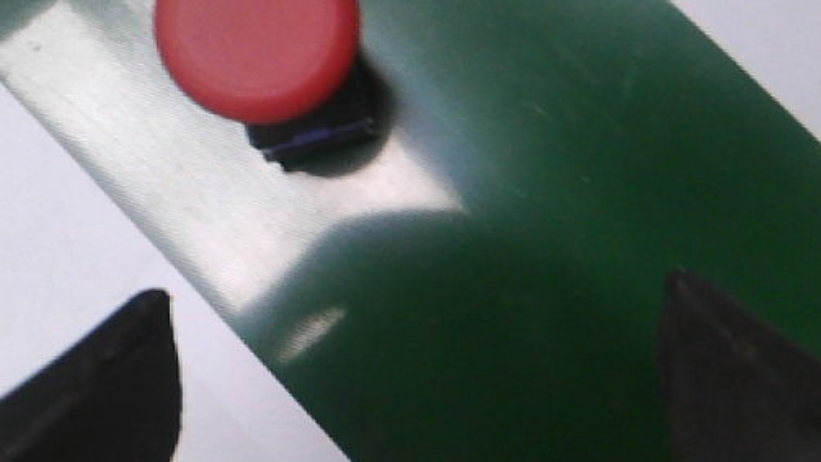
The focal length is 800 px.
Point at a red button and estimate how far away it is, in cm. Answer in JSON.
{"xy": [257, 25], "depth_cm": 13.9}
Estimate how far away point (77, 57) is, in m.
0.221
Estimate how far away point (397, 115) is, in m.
0.217
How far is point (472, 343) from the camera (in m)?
0.210
